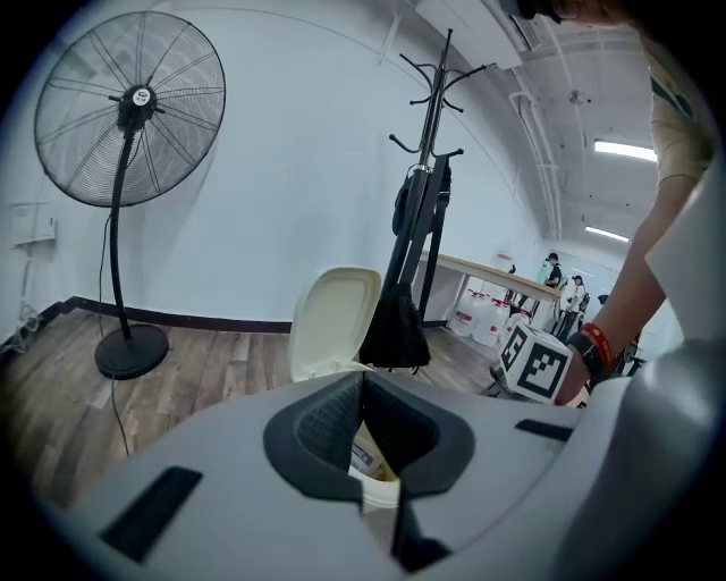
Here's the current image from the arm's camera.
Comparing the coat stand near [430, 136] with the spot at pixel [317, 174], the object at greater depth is the spot at pixel [317, 174].
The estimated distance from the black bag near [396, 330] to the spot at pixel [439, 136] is 1.682 meters.
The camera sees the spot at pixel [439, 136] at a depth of 1.142 meters.
